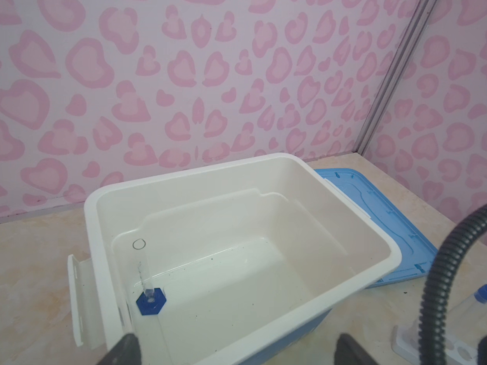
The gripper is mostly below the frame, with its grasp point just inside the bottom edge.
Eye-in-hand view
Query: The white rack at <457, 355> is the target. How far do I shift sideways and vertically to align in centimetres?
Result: To aim the arm at the white rack at <457, 355>, jog it 31.1 cm to the right and 25.2 cm down.
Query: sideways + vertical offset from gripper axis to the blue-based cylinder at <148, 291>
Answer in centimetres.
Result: To center the blue-based cylinder at <148, 291> on the tool axis, the gripper moves 12.9 cm to the left and 21.4 cm down.
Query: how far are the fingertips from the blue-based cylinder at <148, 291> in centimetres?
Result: The Euclidean distance from the gripper fingertips to the blue-based cylinder at <148, 291> is 34.9 cm.
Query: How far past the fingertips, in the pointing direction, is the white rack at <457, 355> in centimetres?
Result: The forward offset of the white rack at <457, 355> from the gripper's fingertips along the gripper's pointing direction is 16.5 cm.
